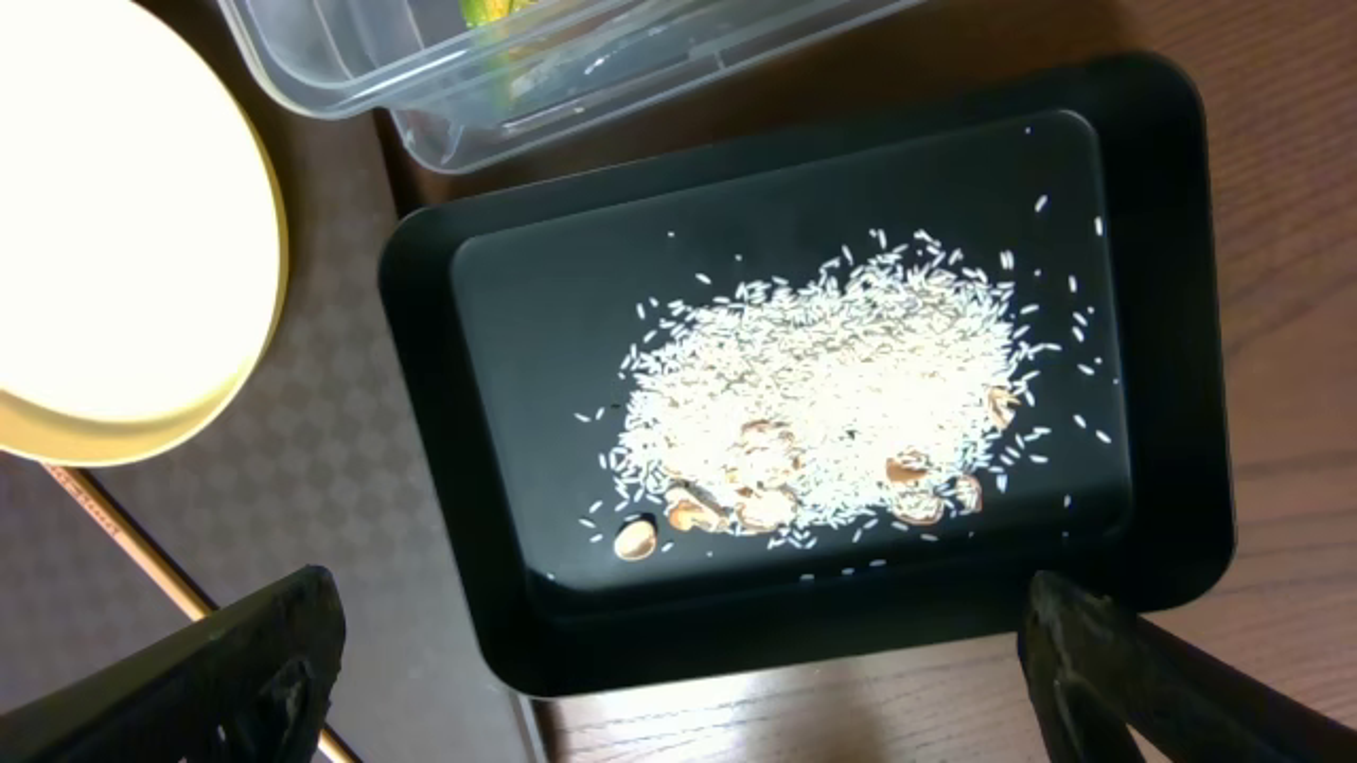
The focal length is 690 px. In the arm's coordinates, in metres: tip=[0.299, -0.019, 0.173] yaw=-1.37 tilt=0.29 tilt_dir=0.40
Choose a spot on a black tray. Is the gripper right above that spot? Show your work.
Black tray: pixel (524, 265)
Spot straight below the gripper: (701, 401)
Gap right in the image ≈ -0.069 m
Gap up in the image ≈ 0.053 m
Image right, in the arm's axes = (cos(yaw), sin(yaw)) = (cos(-1.37), sin(-1.37)) = (0.199, -0.980)
Image up, in the arm's axes = (-sin(yaw), cos(yaw)) = (0.980, 0.199)
Move = gap right × image right + gap up × image up = -0.069 × (0.199, -0.980) + 0.053 × (0.980, 0.199) = (0.038, 0.078) m
Goal = tip + move = (0.299, -0.019) + (0.038, 0.078) = (0.337, 0.059) m
Distance to move = √(0.038² + 0.078²) = 0.087 m
Lined up (within 0.02 m)? 0.087 ≥ 0.02, so no
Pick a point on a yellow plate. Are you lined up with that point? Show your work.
Yellow plate: pixel (143, 229)
Spot straight below the gripper: (701, 401)
Gap right in the image ≈ -0.226 m
Gap up in the image ≈ 0.066 m
Image right, in the arm's axes = (cos(yaw), sin(yaw)) = (cos(-1.37), sin(-1.37)) = (0.199, -0.980)
Image up, in the arm's axes = (-sin(yaw), cos(yaw)) = (0.980, 0.199)
Move = gap right × image right + gap up × image up = -0.226 × (0.199, -0.980) + 0.066 × (0.980, 0.199) = (0.020, 0.235) m
Goal = tip + move = (0.299, -0.019) + (0.020, 0.235) = (0.319, 0.216) m
Distance to move = √(0.020² + 0.235²) = 0.236 m
Lined up (within 0.02 m)? 0.236 ≥ 0.02, so no
